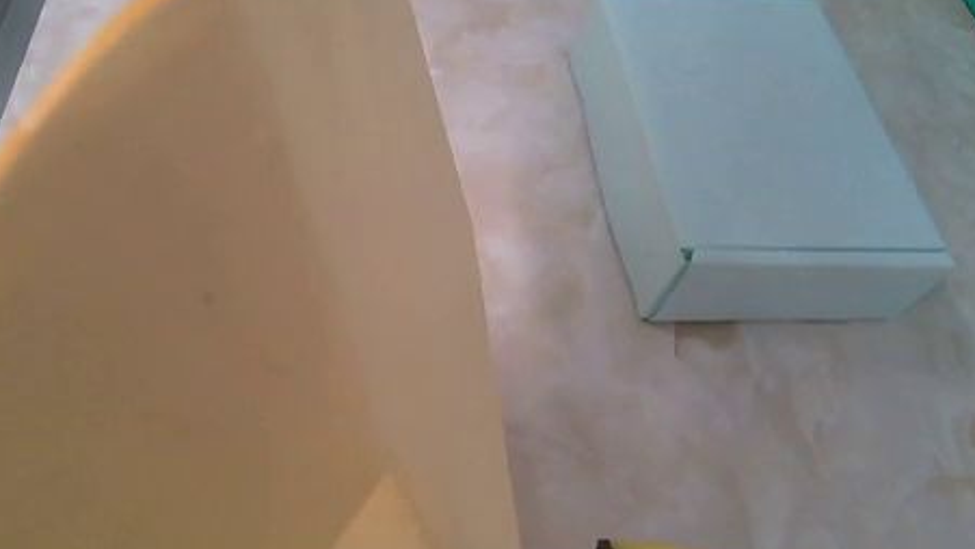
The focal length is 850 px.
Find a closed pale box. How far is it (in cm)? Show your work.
Location: (757, 150)
Endpoints: (602, 195), (874, 110)
Apparent span = sqrt((874 - 602)**2 + (195 - 110)**2) = 285 px
Actual span ~ 11.3 cm
Distance = focal length * actual span / apparent span = 850 * 11.3 / 285 = 33.7 cm
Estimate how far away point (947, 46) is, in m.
0.437
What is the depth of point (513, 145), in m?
0.365
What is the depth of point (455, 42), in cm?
39.9
